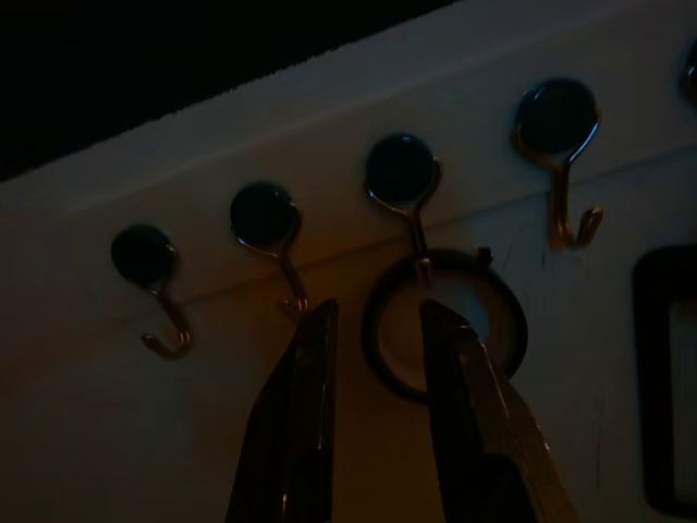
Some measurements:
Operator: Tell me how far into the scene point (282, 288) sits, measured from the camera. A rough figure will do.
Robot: Depth: 13 cm.
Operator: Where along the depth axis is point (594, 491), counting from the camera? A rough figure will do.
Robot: The depth is 15 cm.
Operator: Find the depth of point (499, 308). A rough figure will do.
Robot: It's 13 cm away.
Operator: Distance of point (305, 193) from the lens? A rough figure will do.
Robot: Roughly 12 cm from the viewpoint.
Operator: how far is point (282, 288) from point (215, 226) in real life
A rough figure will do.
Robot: It comes to 3 cm.
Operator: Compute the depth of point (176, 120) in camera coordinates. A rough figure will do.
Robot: Roughly 12 cm from the viewpoint.
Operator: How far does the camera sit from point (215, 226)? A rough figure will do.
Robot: Its depth is about 13 cm.
